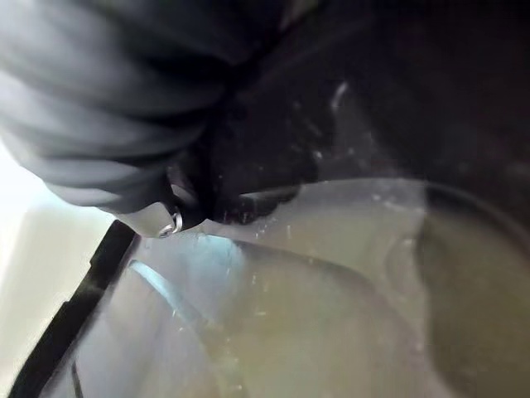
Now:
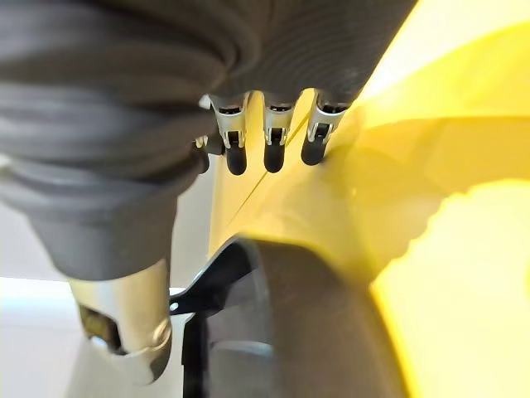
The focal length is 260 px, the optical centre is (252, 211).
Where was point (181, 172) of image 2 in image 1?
on the gripper
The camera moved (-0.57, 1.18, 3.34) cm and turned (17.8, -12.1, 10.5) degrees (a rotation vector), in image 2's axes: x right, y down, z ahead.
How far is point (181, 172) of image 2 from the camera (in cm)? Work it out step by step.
Match in image 1: it moves with the camera, so can't triangulate
Estimated depth ≈ 6.1 cm
